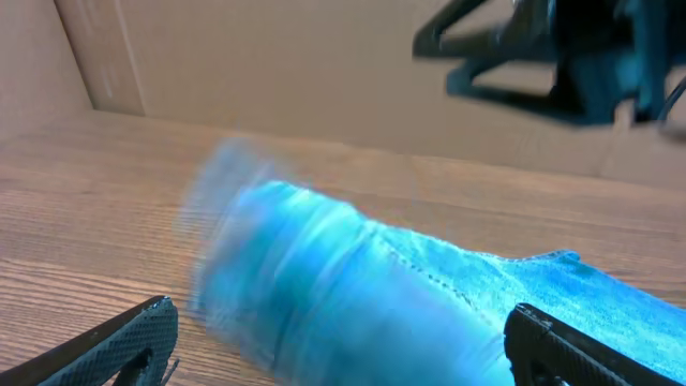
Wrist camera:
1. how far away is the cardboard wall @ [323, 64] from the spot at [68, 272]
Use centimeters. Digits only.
41.4
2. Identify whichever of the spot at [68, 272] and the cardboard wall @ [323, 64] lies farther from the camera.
cardboard wall @ [323, 64]
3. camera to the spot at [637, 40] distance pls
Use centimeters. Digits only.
11.9
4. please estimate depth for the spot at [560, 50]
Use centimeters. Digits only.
12.8
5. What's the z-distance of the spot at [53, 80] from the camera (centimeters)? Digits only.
55.5
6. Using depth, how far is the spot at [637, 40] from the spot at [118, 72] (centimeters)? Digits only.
68.7
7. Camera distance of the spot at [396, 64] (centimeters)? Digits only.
52.5
